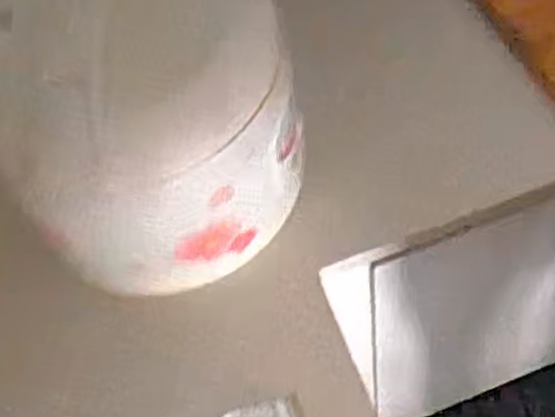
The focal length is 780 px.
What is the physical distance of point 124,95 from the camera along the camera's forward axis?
1.912ft

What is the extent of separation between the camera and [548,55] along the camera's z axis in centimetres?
72.1

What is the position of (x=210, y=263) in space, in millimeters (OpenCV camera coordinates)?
(-50, 41, 604)

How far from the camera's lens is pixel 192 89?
0.59m

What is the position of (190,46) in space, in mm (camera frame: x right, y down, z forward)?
(-65, -121, 584)

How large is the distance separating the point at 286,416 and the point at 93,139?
0.824 feet

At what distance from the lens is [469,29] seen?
83.3cm

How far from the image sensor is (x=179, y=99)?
0.59 meters

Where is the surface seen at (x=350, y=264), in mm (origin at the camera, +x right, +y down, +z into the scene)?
(62, 47, 659)

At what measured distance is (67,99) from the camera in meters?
0.58

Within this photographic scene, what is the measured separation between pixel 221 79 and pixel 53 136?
12.8 cm

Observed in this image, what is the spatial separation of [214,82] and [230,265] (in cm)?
14.2

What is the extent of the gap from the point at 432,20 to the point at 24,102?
44.8cm

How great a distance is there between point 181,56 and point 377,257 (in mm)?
241

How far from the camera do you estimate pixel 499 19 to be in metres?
0.74

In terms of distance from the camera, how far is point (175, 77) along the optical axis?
58.7cm

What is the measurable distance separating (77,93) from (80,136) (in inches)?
1.24

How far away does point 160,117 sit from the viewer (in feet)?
1.93
